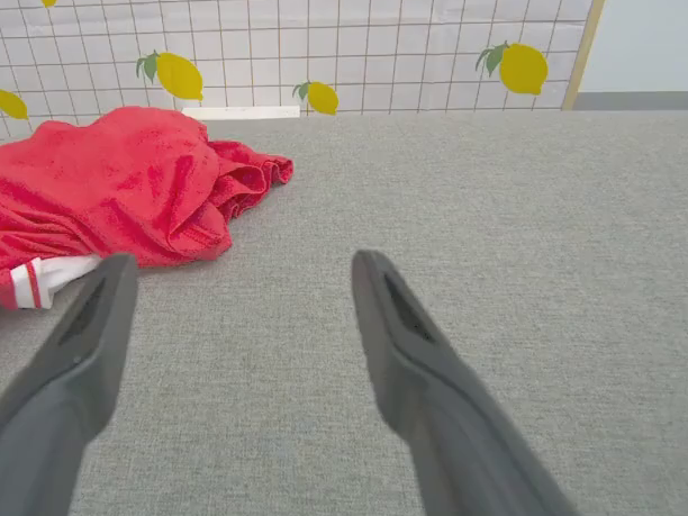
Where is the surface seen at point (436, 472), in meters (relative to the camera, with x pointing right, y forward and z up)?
(0.012, 0.077, -0.028)

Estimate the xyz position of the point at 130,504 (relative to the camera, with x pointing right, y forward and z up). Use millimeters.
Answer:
(-84, 209, -99)

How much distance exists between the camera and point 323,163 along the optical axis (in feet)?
1.312

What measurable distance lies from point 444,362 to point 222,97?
940 mm

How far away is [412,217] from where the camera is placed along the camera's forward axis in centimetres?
34.9

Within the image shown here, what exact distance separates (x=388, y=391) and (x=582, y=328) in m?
0.221

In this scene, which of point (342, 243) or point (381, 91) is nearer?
point (342, 243)

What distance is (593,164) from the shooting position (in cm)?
41.1

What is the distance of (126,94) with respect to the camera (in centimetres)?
92.1

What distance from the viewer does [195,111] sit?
95.0 cm

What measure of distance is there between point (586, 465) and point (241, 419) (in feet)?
0.453

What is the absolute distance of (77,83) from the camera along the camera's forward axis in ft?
2.949

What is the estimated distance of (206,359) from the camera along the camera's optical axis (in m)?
0.259

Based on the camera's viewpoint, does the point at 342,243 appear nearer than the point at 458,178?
Yes

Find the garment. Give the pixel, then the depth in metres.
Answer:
(66, 201), 0.274 metres

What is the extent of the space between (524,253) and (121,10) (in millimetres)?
791

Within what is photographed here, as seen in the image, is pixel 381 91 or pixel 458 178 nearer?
pixel 458 178

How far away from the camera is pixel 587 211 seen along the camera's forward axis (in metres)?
0.364
